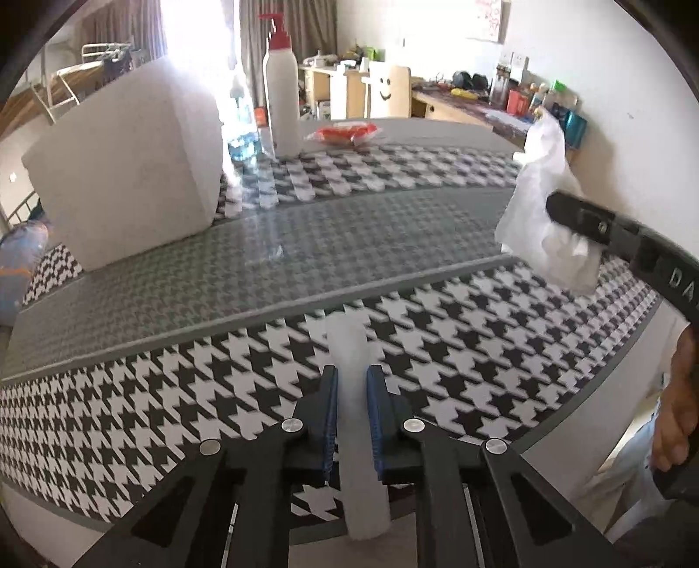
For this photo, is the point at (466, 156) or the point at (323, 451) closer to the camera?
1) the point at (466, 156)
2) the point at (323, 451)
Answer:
2
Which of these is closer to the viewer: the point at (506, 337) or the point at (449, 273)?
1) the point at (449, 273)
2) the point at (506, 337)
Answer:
2
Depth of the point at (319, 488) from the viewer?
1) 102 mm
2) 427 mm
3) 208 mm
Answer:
1
